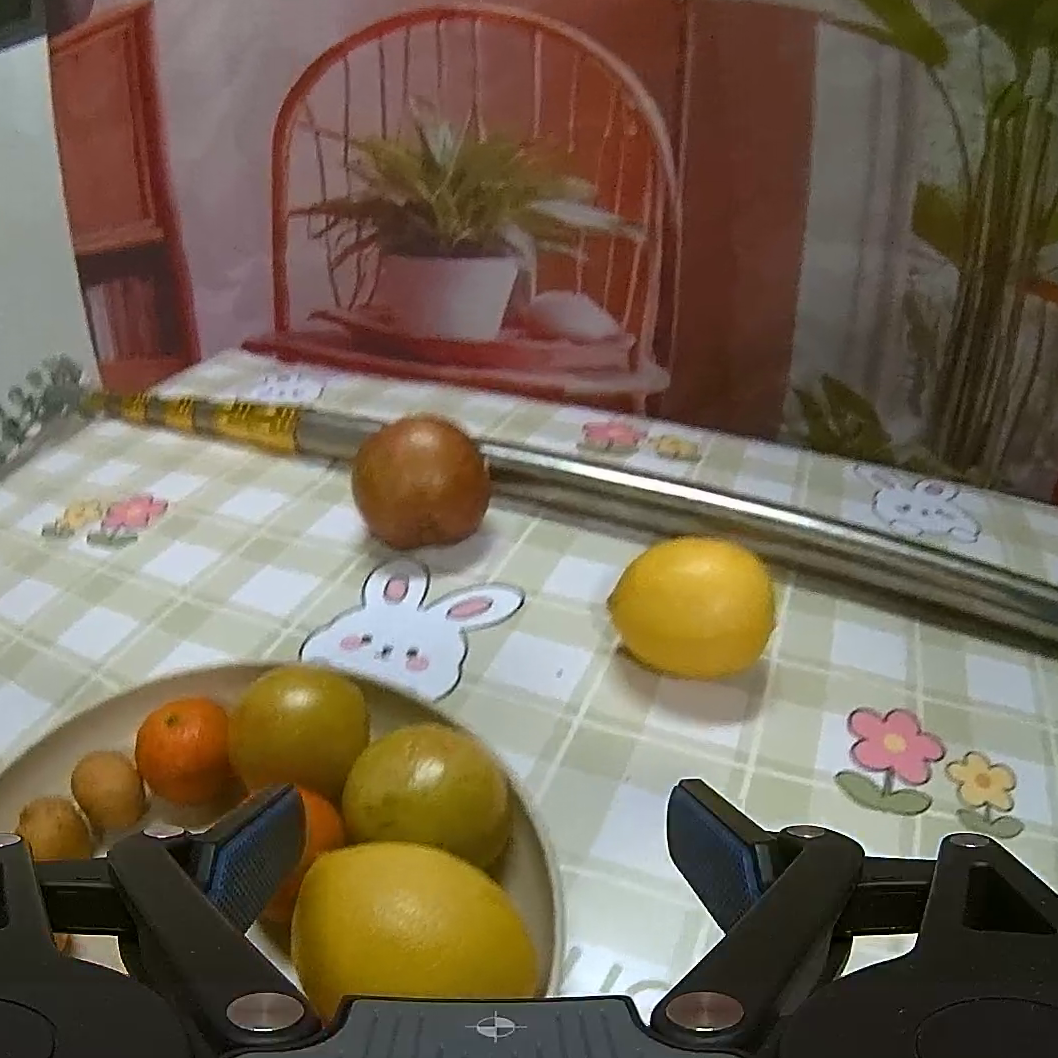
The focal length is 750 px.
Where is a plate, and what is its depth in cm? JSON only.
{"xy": [529, 873], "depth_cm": 19.4}
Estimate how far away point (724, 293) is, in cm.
59.9
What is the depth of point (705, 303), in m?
0.611
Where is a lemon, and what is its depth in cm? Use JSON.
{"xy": [696, 602], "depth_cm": 26.2}
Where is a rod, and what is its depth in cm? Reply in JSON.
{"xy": [979, 598], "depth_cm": 29.4}
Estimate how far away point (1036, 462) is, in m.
0.546
